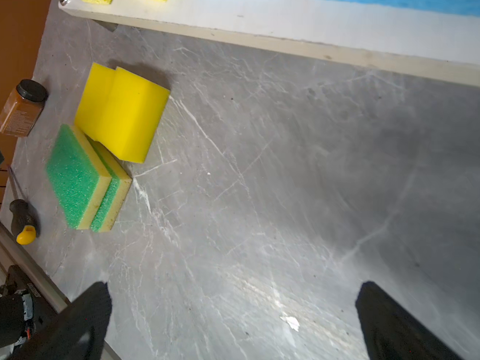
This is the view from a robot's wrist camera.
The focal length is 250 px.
In image coordinates where x increases rightward, what sign, negative or positive, does the horizontal displacement from the small brown bottle at 23,109 to the green-topped sponge at 119,185 have?
1: positive 2: negative
1: positive
Of the right or left border of the picture, which does the green-topped sponge at 119,185 sit away from?
1: left 2: right
2: right
After a quarter turn clockwise of the image, which of the green-topped sponge at 119,185 or the yellow block at 122,103 lies closer to the left edge?
1: the yellow block 2: the green-topped sponge
2: the green-topped sponge
Using top-left origin pixel coordinates, which of the small brown bottle at 23,109 or the green sponge at 78,174 has the maximum vertical coordinate?
1: the green sponge 2: the small brown bottle
1: the green sponge
If the photo were cut along a vertical line running between the yellow block at 122,103 and the small brown bottle at 23,109, which piece would hold the small brown bottle at 23,109, the left or right one?
1: right 2: left
2: left
Would turning the camera left swing it toward or away from the green sponge at 78,174?
1: away from 2: toward
2: toward
